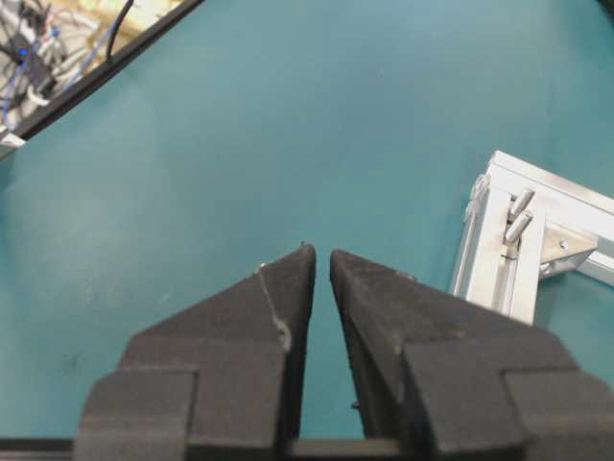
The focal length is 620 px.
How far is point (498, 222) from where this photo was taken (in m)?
0.286

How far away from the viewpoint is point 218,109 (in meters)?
0.329

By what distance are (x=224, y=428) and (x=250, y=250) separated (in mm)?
211

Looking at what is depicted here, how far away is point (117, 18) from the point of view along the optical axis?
0.355 metres

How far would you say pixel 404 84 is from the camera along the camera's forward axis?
38.1 cm

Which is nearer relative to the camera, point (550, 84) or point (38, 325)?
point (38, 325)

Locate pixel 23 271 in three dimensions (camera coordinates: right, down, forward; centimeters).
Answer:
(-11.0, 1.3, 24.4)

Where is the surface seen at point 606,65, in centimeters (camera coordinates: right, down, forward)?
(22.0, -12.6, 45.1)

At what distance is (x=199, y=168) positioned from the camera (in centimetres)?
29.9

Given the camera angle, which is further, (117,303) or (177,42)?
(177,42)

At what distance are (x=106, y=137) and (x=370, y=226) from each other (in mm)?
134

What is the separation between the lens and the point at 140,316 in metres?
0.243

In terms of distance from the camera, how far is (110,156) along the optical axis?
29.2cm

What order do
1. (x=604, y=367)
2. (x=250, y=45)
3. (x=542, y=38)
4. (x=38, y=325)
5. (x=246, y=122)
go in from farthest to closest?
(x=542, y=38) → (x=250, y=45) → (x=246, y=122) → (x=604, y=367) → (x=38, y=325)

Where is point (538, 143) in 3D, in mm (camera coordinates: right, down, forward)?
(140, -57, 372)

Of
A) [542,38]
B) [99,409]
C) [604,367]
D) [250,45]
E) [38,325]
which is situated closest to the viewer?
[99,409]

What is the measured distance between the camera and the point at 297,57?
375 millimetres

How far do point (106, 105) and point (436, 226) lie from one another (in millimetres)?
175

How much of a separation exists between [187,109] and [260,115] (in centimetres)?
3.8

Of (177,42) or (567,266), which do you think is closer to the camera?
(567,266)

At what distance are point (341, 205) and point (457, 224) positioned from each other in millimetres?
60

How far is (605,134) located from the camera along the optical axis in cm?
39.4

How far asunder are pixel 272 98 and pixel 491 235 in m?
0.142
